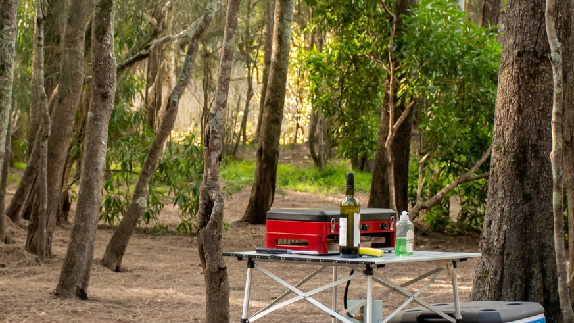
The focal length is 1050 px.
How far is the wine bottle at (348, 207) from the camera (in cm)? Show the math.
Opposite edges: (351, 172), (349, 253)
True size: about 38.8 cm
Apparent size = sqrt((351 - 349)^2 + (253 - 172)^2) = 81 px
Depth = focal length * true size / apparent size = 1050 * 38.8 / 81 = 503.0 cm
